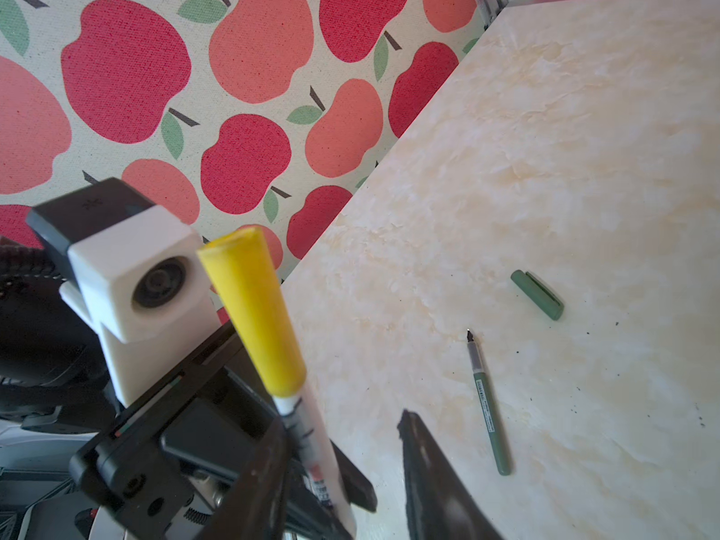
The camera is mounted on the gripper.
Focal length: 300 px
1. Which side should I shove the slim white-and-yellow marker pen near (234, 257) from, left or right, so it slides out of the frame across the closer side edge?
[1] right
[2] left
[1]
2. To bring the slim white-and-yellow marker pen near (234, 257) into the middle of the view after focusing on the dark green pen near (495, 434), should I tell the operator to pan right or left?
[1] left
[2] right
[1]
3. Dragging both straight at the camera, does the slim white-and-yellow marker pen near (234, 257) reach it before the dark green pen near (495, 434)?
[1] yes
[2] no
[1]
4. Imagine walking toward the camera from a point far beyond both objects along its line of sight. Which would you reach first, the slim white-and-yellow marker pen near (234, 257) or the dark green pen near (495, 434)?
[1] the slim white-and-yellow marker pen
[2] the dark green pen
[2]
